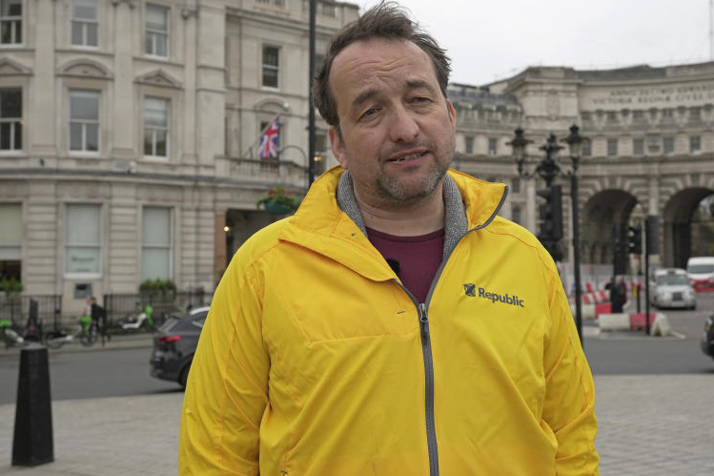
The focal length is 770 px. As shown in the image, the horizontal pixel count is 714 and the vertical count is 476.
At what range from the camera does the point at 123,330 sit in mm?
27980

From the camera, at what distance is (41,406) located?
26.1 feet

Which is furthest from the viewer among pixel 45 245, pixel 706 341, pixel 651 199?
pixel 651 199

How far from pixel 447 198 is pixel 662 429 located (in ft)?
23.5

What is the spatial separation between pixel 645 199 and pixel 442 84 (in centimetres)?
6575

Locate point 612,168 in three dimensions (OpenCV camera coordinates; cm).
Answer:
(2176, -593, 6475)

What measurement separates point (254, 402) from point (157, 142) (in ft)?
96.3

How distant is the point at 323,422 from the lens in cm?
223

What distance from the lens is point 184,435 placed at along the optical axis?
2.44 meters

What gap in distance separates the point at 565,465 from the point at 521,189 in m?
64.3

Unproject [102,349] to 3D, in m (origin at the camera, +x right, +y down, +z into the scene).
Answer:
(-7.89, 3.46, 24.35)

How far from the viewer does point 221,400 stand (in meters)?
2.37

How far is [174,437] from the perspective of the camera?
9.14 meters

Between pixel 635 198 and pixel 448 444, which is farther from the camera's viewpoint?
pixel 635 198

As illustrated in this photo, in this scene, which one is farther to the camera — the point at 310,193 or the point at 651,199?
the point at 651,199

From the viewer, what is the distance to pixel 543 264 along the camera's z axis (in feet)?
8.63

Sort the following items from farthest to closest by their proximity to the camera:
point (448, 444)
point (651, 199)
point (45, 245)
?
point (651, 199) → point (45, 245) → point (448, 444)

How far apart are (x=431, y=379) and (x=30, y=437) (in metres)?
6.75

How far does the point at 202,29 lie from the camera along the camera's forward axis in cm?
3103

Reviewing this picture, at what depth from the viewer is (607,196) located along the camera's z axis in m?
67.9

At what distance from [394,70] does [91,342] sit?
24437mm

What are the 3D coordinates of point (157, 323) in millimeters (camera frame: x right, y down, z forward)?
(-7413, 3197, 29128)

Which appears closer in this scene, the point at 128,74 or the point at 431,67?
the point at 431,67
